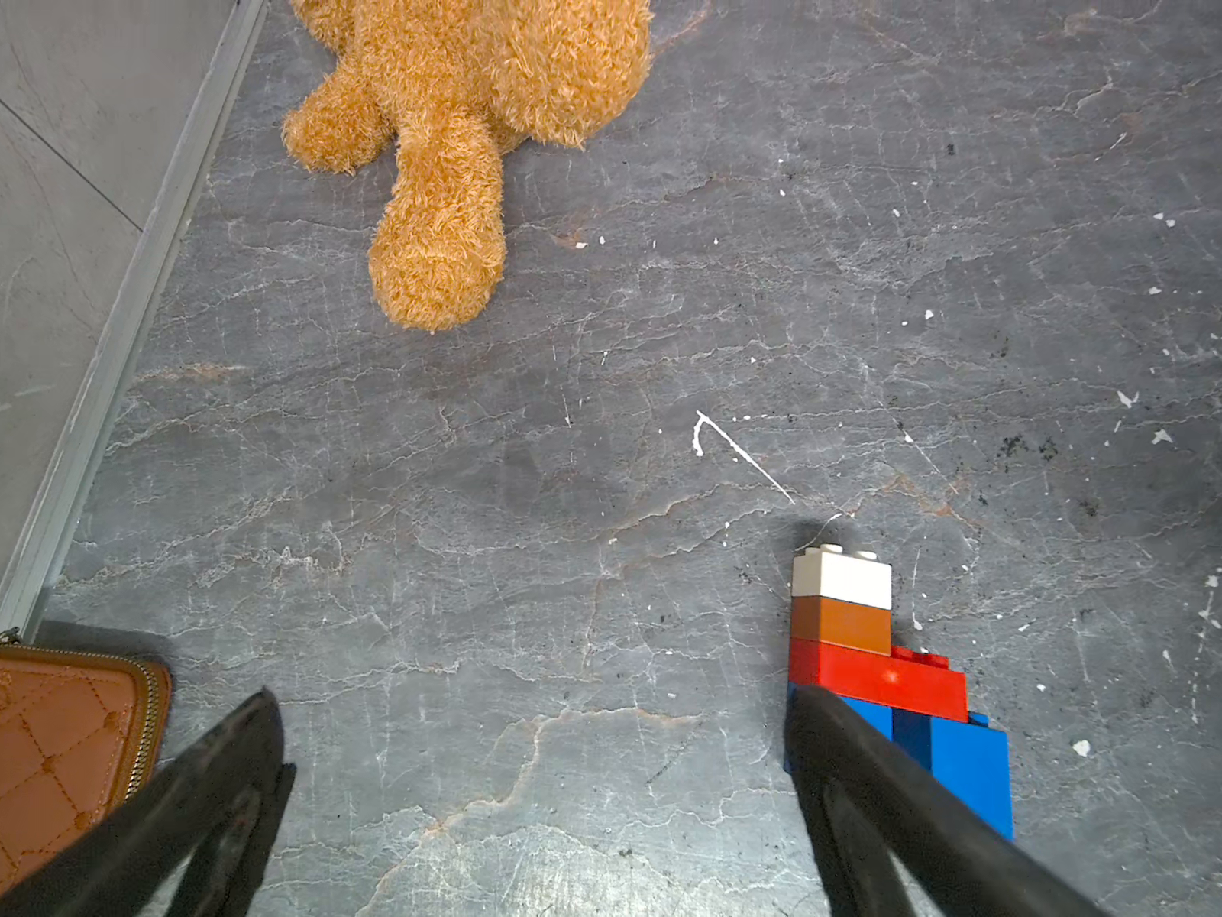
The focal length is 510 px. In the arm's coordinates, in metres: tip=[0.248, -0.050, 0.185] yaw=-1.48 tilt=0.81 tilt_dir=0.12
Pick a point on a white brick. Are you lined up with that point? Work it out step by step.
White brick: pixel (844, 575)
Going straight down, the gripper lands at: (550, 669)
Error right in the image ≈ 0.138 m
Error up in the image ≈ 0.039 m
Image right, in the arm's axes = (cos(yaw), sin(yaw)) = (cos(-1.48), sin(-1.48)) = (0.091, -0.996)
Image up, in the arm's axes = (-sin(yaw), cos(yaw)) = (0.996, 0.091)
Move = error right × image right + error up × image up = 0.138 × (0.091, -0.996) + 0.039 × (0.996, 0.091) = (0.051, -0.134) m
Goal = tip + move = (0.248, -0.050) + (0.051, -0.134) = (0.299, -0.184) m
Distance to move = √(0.051² + (-0.134)²) = 0.143 m
Lined up (within 0.02 m)? 0.143 ≥ 0.02, so no
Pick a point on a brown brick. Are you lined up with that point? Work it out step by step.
Brown brick: pixel (841, 622)
Going straight down, the gripper lands at: (550, 669)
Error right in the image ≈ 0.133 m
Error up in the image ≈ 0.019 m
Image right, in the arm's axes = (cos(yaw), sin(yaw)) = (cos(-1.48), sin(-1.48)) = (0.091, -0.996)
Image up, in the arm's axes = (-sin(yaw), cos(yaw)) = (0.996, 0.091)
Move = error right × image right + error up × image up = 0.133 × (0.091, -0.996) + 0.019 × (0.996, 0.091) = (0.031, -0.131) m
Goal = tip + move = (0.248, -0.050) + (0.031, -0.131) = (0.279, -0.181) m
Distance to move = √(0.031² + (-0.131)²) = 0.135 m
Lined up (within 0.02 m)? 0.135 ≥ 0.02, so no
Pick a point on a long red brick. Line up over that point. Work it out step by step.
Long red brick: pixel (874, 683)
Going straight down, the gripper lands at: (550, 669)
Error right in the image ≈ 0.143 m
Error up in the image ≈ -0.005 m
Image right, in the arm's axes = (cos(yaw), sin(yaw)) = (cos(-1.48), sin(-1.48)) = (0.091, -0.996)
Image up, in the arm's axes = (-sin(yaw), cos(yaw)) = (0.996, 0.091)
Move = error right × image right + error up × image up = 0.143 × (0.091, -0.996) + (-0.005) × (0.996, 0.091) = (0.008, -0.143) m
Goal = tip + move = (0.248, -0.050) + (0.008, -0.143) = (0.256, -0.193) m
Distance to move = √(0.008² + (-0.143)²) = 0.143 m
Lined up before the move (within 0.02 m)? 0.143 ≥ 0.02, so no
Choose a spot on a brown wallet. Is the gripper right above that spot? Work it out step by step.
Brown wallet: pixel (13, 770)
Going straight down, the gripper lands at: (550, 669)
Error right in the image ≈ -0.240 m
Error up in the image ≈ -0.037 m
Image right, in the arm's axes = (cos(yaw), sin(yaw)) = (cos(-1.48), sin(-1.48)) = (0.091, -0.996)
Image up, in the arm's axes = (-sin(yaw), cos(yaw)) = (0.996, 0.091)
Move = error right × image right + error up × image up = -0.240 × (0.091, -0.996) + (-0.037) × (0.996, 0.091) = (-0.059, 0.236) m
Goal = tip + move = (0.248, -0.050) + (-0.059, 0.236) = (0.189, 0.186) m
Distance to move = √((-0.059)² + 0.236²) = 0.243 m
Lined up (within 0.02 m)? 0.243 ≥ 0.02, so no
